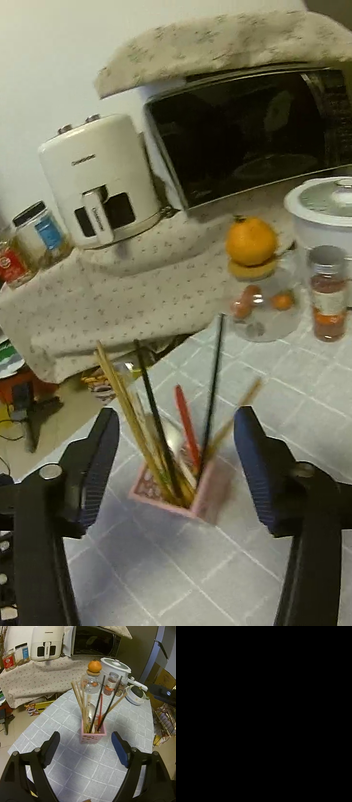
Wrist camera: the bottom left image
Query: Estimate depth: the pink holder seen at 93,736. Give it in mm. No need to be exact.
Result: 257
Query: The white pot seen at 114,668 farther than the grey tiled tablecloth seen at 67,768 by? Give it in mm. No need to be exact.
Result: 188
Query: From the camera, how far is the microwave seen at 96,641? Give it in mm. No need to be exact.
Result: 429
